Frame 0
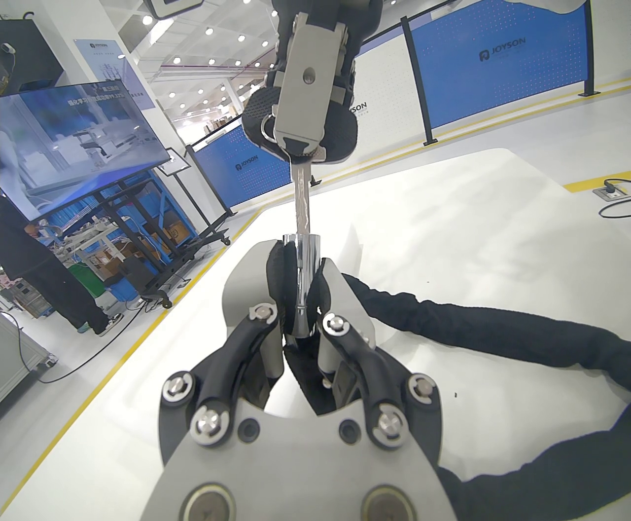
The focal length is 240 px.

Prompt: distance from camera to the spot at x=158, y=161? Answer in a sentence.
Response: The z-distance from the camera to the spot at x=158, y=161 is 2.3 m.

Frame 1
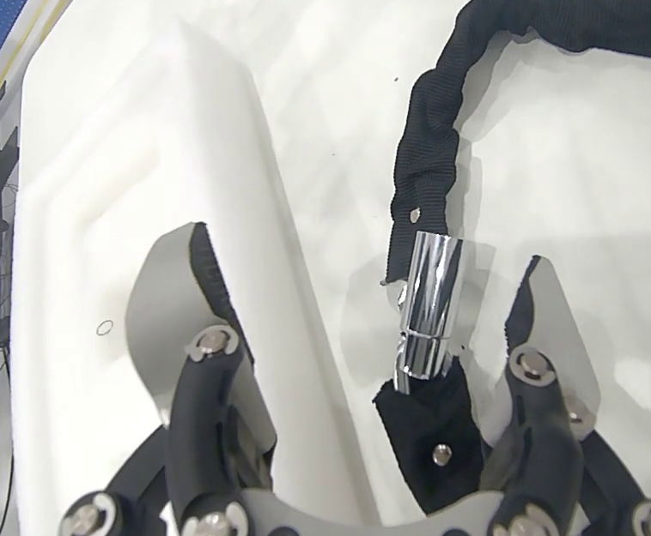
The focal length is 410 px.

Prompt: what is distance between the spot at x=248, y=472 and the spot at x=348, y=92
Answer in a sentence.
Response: The Euclidean distance from the spot at x=248, y=472 to the spot at x=348, y=92 measures 0.2 m.

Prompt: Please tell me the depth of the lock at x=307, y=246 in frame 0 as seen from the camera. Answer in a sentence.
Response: The lock at x=307, y=246 in frame 0 sits 0.1 m from the camera.

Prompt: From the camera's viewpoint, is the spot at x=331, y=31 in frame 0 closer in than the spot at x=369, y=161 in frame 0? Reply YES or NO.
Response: YES

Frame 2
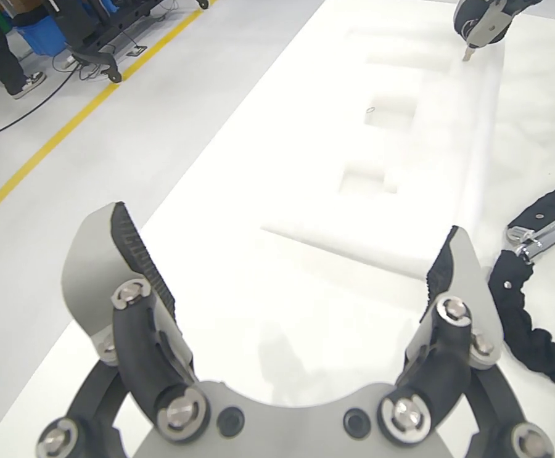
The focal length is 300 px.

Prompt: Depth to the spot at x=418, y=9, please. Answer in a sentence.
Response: In camera coordinates, the spot at x=418, y=9 has a depth of 0.5 m.

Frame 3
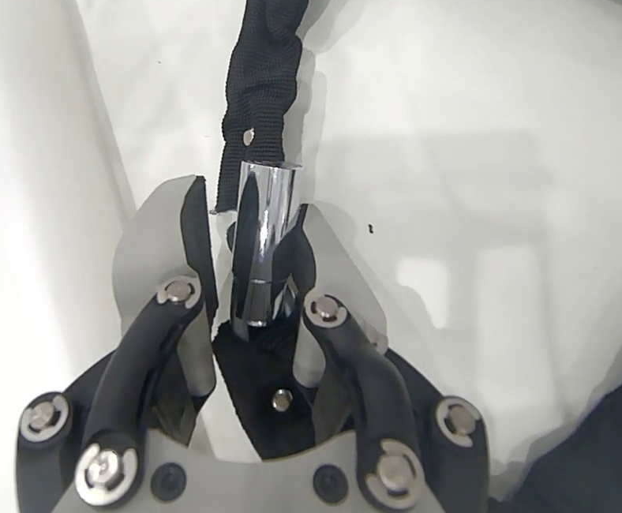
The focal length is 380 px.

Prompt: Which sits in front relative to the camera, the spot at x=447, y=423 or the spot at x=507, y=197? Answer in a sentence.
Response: Between the spot at x=447, y=423 and the spot at x=507, y=197, the one that comes first in depth is the spot at x=447, y=423.

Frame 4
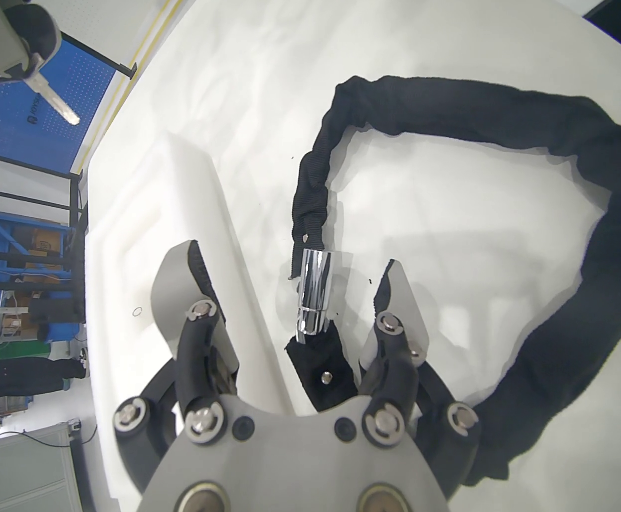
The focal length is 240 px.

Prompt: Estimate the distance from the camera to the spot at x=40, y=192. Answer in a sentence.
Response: The spot at x=40, y=192 appears at a camera distance of 2.3 m.

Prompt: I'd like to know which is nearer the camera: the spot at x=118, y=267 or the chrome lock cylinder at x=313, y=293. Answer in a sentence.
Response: Looking at the spot at x=118, y=267 and the chrome lock cylinder at x=313, y=293, what sits nearer the lens is the chrome lock cylinder at x=313, y=293.

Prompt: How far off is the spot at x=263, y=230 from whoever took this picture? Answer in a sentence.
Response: The spot at x=263, y=230 appears at a camera distance of 0.2 m.

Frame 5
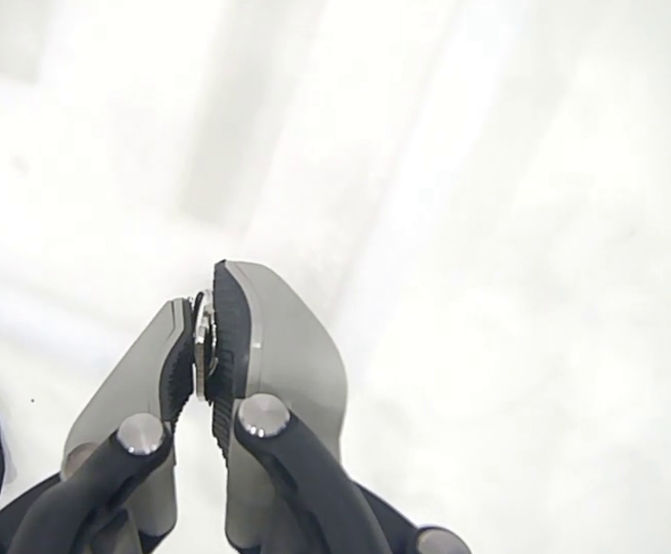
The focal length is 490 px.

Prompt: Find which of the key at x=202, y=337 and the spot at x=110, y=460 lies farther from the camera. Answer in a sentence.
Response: Between the key at x=202, y=337 and the spot at x=110, y=460, the one lying at greater depth is the key at x=202, y=337.

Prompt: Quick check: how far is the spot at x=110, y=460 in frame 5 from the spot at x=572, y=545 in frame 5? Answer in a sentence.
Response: Between the spot at x=110, y=460 in frame 5 and the spot at x=572, y=545 in frame 5, the distance is 0.3 m.

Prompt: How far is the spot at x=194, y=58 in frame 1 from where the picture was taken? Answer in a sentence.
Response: From the lens, the spot at x=194, y=58 in frame 1 is about 0.2 m away.

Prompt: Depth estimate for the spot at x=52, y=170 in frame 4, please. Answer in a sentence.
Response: The spot at x=52, y=170 in frame 4 appears at a camera distance of 2.5 m.

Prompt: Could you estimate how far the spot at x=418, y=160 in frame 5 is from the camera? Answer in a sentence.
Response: Judging by eye, the spot at x=418, y=160 in frame 5 is 0.2 m from the camera.

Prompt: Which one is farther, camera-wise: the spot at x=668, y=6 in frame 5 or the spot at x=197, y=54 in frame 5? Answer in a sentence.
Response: Of the spot at x=668, y=6 in frame 5 and the spot at x=197, y=54 in frame 5, the one sitting further away is the spot at x=668, y=6 in frame 5.

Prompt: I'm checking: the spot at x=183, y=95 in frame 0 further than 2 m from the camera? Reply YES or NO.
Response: YES

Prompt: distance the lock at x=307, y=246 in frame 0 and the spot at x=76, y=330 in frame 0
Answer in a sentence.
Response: A string stretched from the lock at x=307, y=246 in frame 0 to the spot at x=76, y=330 in frame 0 would measure 3.6 m.

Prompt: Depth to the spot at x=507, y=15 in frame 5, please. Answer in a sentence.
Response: The spot at x=507, y=15 in frame 5 has a depth from the camera of 0.2 m.

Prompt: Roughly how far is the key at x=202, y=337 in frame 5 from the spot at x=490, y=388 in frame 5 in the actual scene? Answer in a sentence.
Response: The Euclidean distance from the key at x=202, y=337 in frame 5 to the spot at x=490, y=388 in frame 5 measures 0.2 m.

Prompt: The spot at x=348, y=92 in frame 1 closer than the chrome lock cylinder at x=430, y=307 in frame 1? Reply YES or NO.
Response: NO

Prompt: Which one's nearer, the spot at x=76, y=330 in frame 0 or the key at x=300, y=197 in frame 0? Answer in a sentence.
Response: In the comparison between the spot at x=76, y=330 in frame 0 and the key at x=300, y=197 in frame 0, the closer to the camera is the key at x=300, y=197 in frame 0.

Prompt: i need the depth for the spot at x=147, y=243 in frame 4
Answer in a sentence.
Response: Seen from the camera, the spot at x=147, y=243 in frame 4 lies at a depth of 0.2 m.

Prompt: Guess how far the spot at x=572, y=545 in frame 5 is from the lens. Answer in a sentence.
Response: The spot at x=572, y=545 in frame 5 has a depth from the camera of 0.3 m.

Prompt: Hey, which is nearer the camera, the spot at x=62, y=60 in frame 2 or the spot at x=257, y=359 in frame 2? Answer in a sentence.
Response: Between the spot at x=62, y=60 in frame 2 and the spot at x=257, y=359 in frame 2, the lens is nearest to the spot at x=257, y=359 in frame 2.

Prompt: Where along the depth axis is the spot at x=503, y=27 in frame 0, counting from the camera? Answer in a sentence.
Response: In camera coordinates, the spot at x=503, y=27 in frame 0 has a depth of 1.8 m.

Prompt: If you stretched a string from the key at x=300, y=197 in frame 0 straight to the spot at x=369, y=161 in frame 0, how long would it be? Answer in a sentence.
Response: Measured in 3D, the distance from the key at x=300, y=197 in frame 0 to the spot at x=369, y=161 in frame 0 is 3.1 m.

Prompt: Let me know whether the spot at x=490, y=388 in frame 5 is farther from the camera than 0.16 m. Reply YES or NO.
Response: YES

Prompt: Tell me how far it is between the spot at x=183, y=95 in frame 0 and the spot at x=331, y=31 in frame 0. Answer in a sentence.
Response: The direct distance between the spot at x=183, y=95 in frame 0 and the spot at x=331, y=31 in frame 0 works out to 5.8 m.

